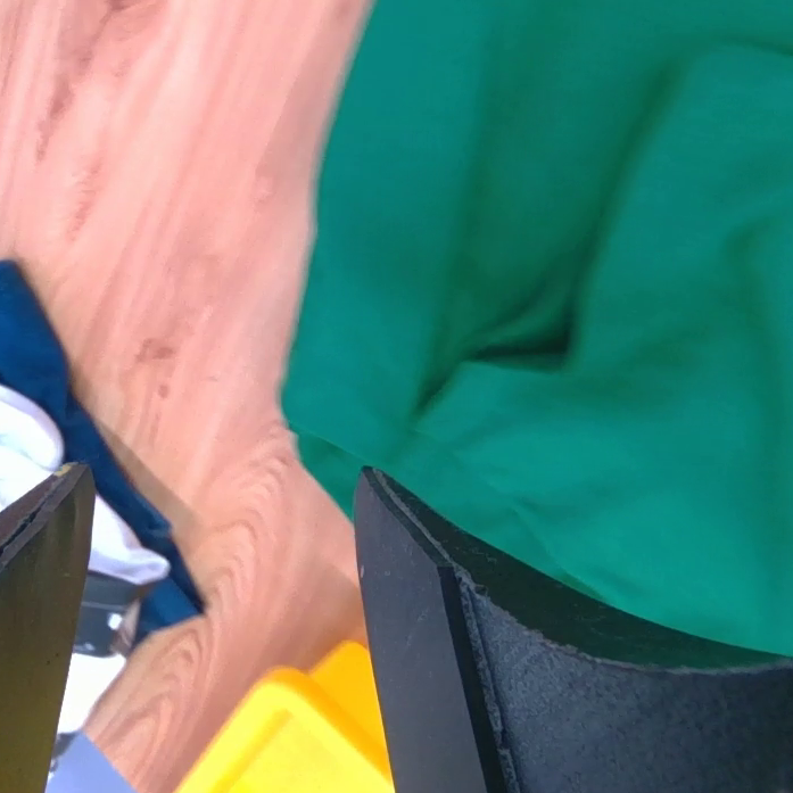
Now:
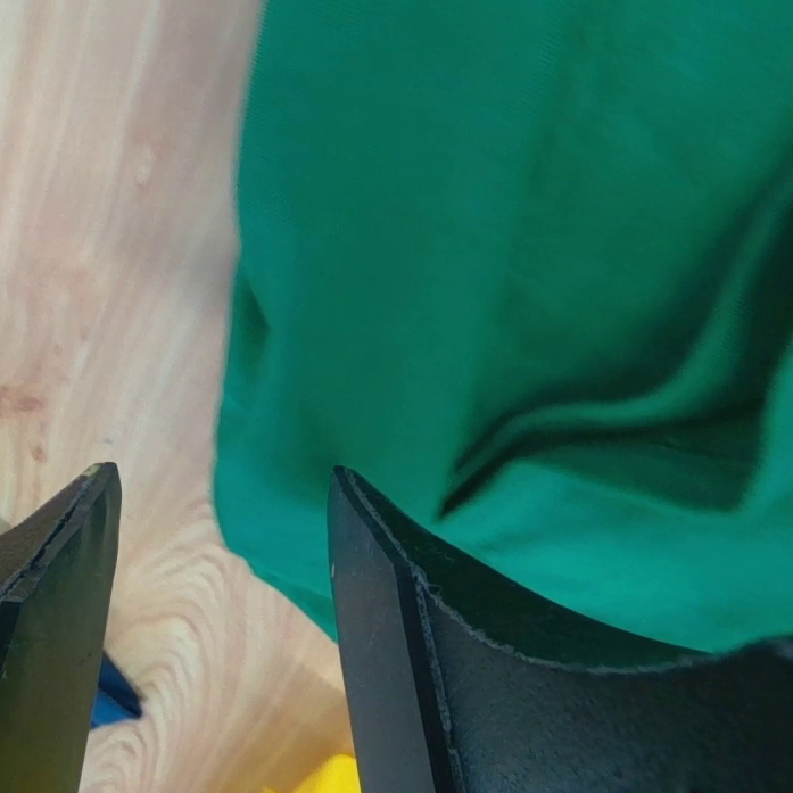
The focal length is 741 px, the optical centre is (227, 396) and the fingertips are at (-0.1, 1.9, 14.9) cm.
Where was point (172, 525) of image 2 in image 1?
[249, 443]
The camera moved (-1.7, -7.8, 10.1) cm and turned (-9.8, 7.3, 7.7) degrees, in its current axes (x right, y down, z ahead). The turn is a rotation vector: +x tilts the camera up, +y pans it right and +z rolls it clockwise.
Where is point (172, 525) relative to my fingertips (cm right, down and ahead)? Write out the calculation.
Match in image 1: (249, 443)
Lens distortion: small
With the camera's turn undone = (249, 443) rotated by (9.8, -7.3, -7.7) degrees = (152, 319)
Disparity in y = 319 − 525 = -206 px
Pixels from centre = 319 − 396 = -77 px
Depth = (focal length × move down − pixels from centre × move ahead) / disparity = (741 × (-7.8) − (-77) × 10.1) / (-206) = (-5779.8 − (-777.7)) / (-206) = -5002.1 / (-206) = 24.3 cm
Right of the camera = (x − centre x) × depth / focal length = (172 − 227) × 24.3 / 741 = -1.8 cm
Down from the camera = (y − centre y) × depth / focal length = (525 − 396) × 24.3 / 741 = 4.2 cm
From the fingertips = (right, down, depth) − fingertips = (-1.8, 4.2, 24.3) − (-0.1, 1.9, 14.9) = (-1.7, 2.3, 9.4) cm
Between the fingers? no
